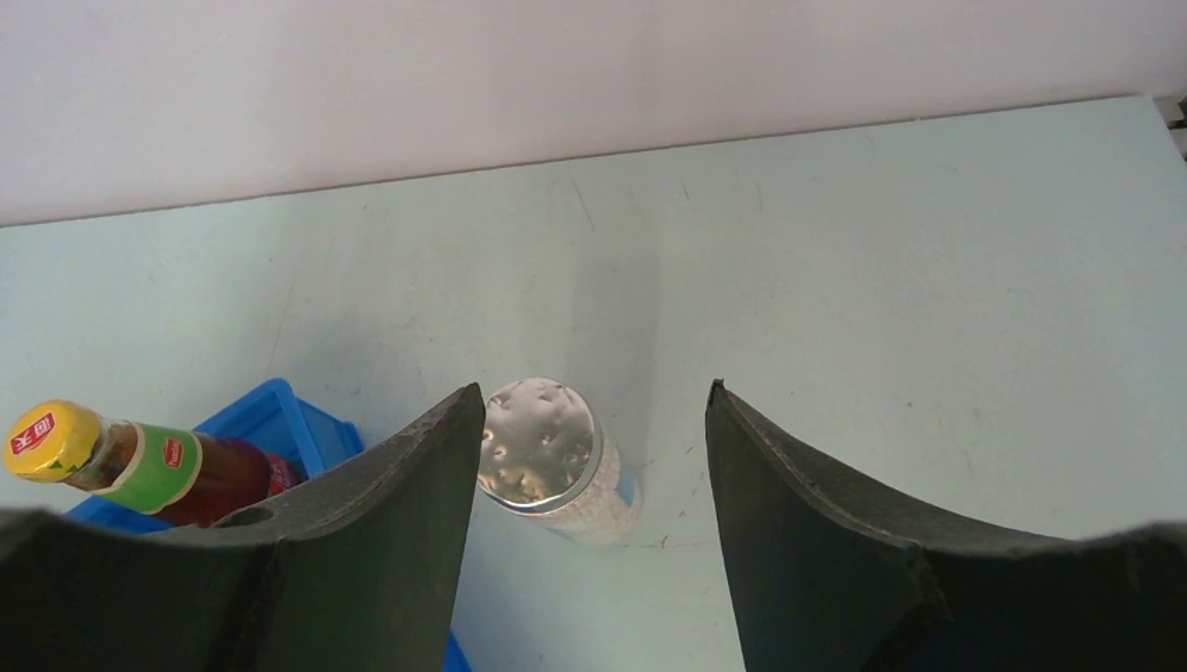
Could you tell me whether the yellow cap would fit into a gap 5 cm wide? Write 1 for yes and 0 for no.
1
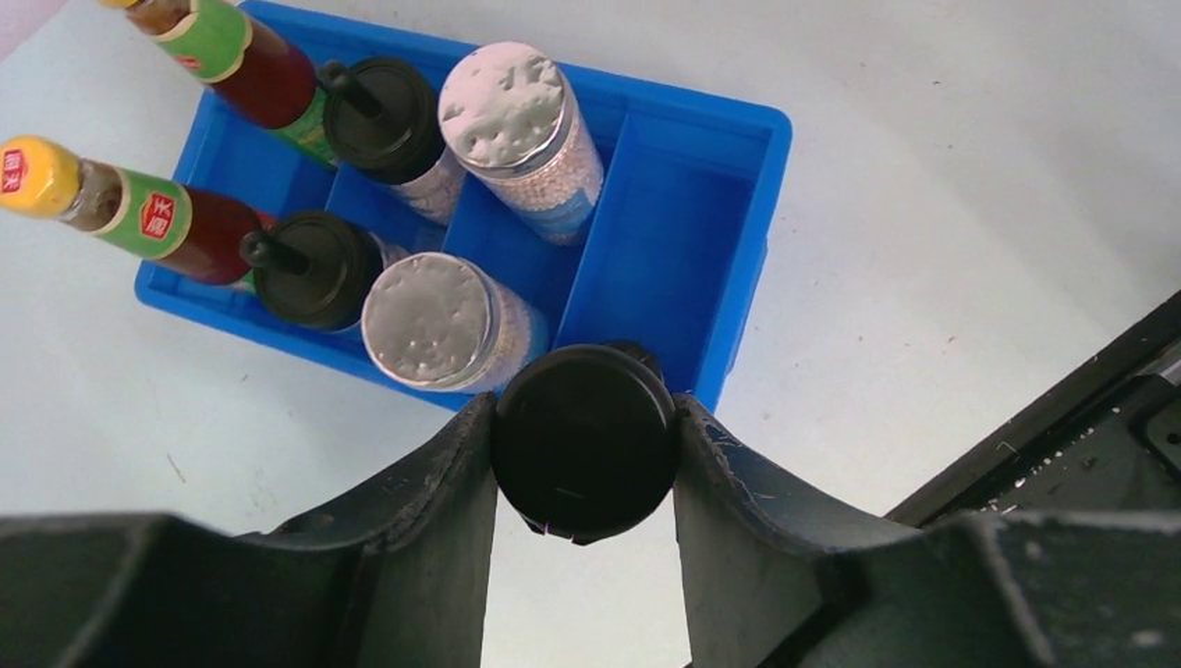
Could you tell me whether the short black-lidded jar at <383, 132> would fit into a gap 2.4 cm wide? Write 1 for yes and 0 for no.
0
